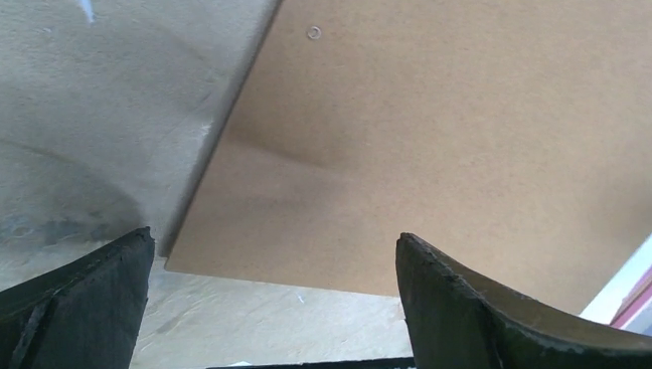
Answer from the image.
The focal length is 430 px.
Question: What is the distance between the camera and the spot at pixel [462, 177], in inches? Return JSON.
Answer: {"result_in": 8.5}

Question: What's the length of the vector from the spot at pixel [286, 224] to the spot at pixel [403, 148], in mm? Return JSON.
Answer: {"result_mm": 60}

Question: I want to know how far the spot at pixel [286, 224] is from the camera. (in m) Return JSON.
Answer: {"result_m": 0.183}

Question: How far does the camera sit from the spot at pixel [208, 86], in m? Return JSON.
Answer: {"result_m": 0.131}

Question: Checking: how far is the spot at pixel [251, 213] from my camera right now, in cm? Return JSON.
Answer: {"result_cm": 16.9}

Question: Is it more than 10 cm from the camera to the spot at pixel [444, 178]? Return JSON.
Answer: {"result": true}

